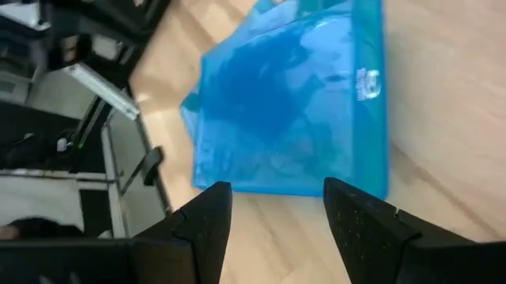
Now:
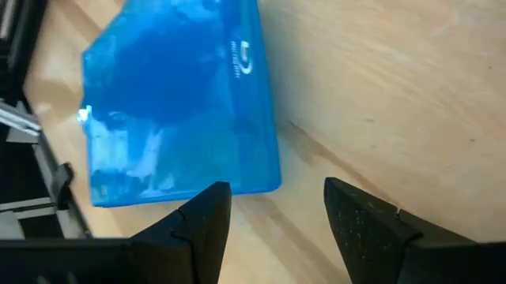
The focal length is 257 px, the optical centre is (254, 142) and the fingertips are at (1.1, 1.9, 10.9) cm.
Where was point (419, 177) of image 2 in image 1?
out of view
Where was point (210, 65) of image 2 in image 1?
[334, 86]
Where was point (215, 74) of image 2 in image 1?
[338, 94]
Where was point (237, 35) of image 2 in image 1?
[365, 64]
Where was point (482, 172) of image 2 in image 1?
out of view
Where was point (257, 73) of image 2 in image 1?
[380, 98]
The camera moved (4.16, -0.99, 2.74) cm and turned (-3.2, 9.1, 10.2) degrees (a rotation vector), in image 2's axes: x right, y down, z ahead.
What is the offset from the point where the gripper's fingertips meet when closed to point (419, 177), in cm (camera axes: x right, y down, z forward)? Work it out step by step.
Match in image 1: out of view, so can't triangulate
Depth by eye ≈ 11.5 cm
Right of the camera = (x - centre x) · depth / focal length = (419 - 254) · 11.5 / 257 = 7.4 cm
Down from the camera = (y - centre y) · depth / focal length = (177 - 142) · 11.5 / 257 = 1.6 cm
From the fingertips = (right, down, depth) - fingertips = (7.4, 1.6, 11.5) - (1.1, 1.9, 10.9) = (6.3, -0.3, 0.6) cm
Is that point where the fingertips would close? no
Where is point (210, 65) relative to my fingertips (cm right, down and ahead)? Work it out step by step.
Match in image 1: (334, 86)
Lens distortion: small
With the camera's turn undone = (334, 86) rotated by (3.2, -9.1, -10.2) degrees = (280, 63)
Shift in x = 280 - 210 = 70 px
Pixels from centre = 280 - 254 = 26 px
Depth = (focal length · move right - pixels from centre · move ahead) / shift = (257 · 4.16 - 26 · 2.74) / 70 = (1069.12 - 71.24) / 70 = 997.88 / 70 = 14.3 cm
Right of the camera = (x - centre x) · depth / focal length = (210 - 254) · 14.3 / 257 = -2.4 cm
Down from the camera = (y - centre y) · depth / focal length = (65 - 142) · 14.3 / 257 = -4.3 cm
From the fingertips = (right, down, depth) - fingertips = (-2.4, -4.3, 14.3) - (1.1, 1.9, 10.9) = (-3.5, -6.2, 3.4) cm
Is that point where the fingertips would close? no
